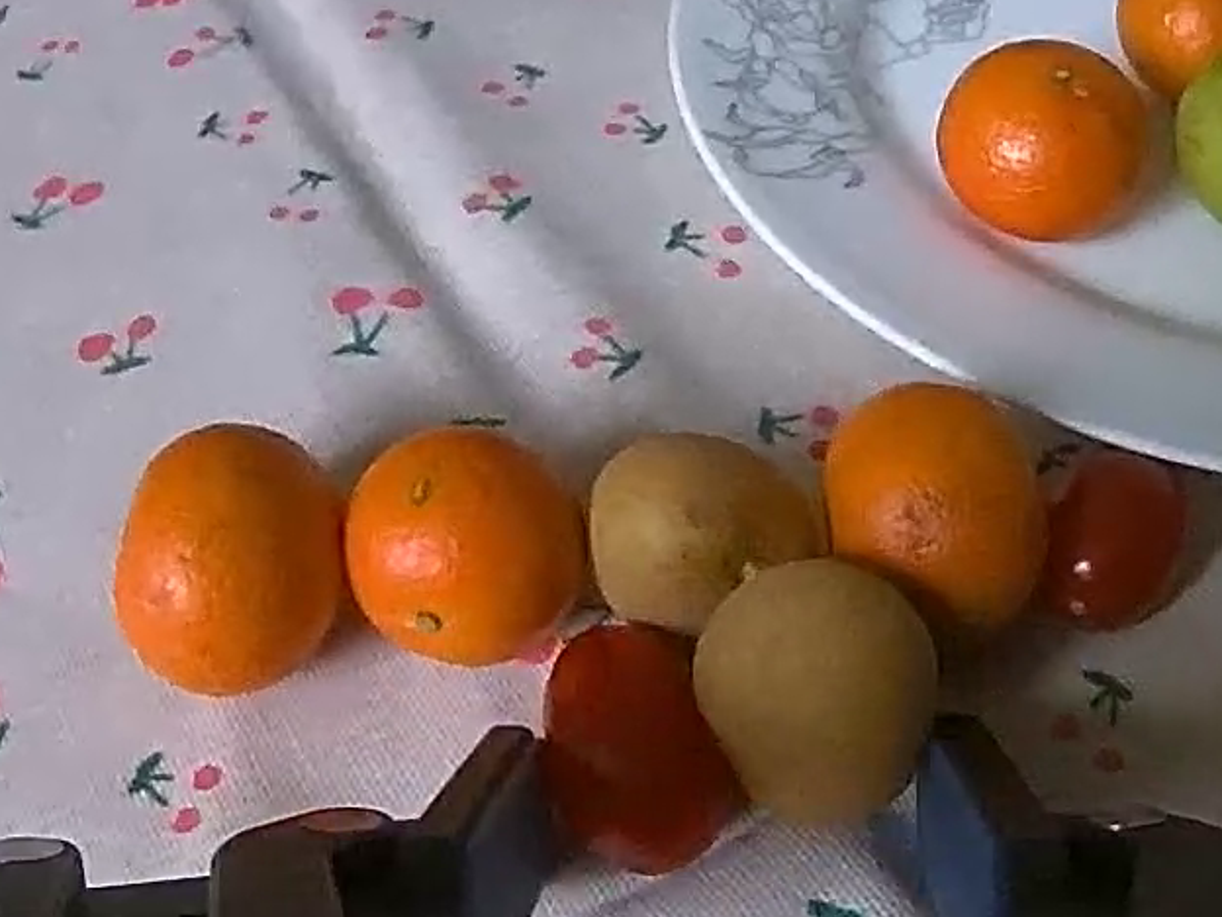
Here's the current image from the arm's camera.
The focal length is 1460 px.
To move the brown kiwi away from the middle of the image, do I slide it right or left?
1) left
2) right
2) right

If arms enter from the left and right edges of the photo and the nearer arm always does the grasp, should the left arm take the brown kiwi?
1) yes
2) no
2) no

